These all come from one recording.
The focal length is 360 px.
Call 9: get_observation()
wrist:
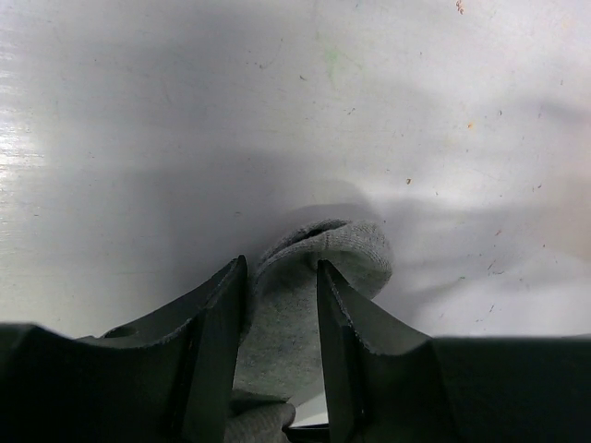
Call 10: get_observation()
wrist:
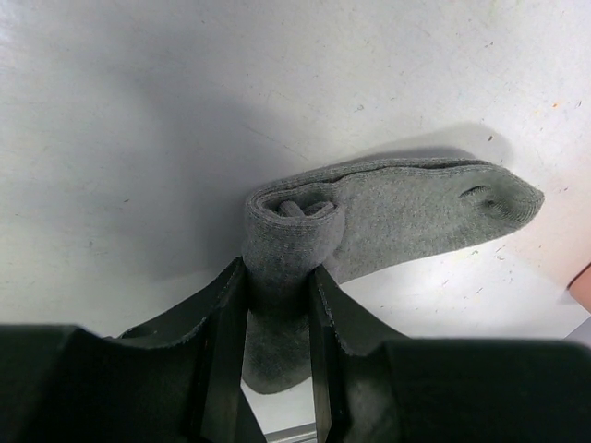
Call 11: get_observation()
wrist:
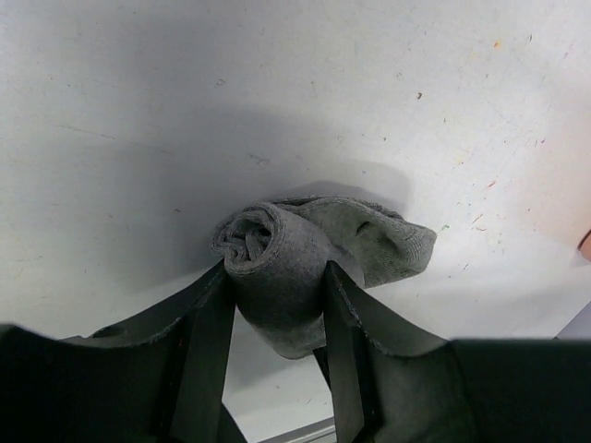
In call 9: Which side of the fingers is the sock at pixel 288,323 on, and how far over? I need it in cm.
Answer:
right: 0.3 centimeters
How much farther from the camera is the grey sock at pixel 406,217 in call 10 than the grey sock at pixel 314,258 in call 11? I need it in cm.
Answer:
4.6 centimeters
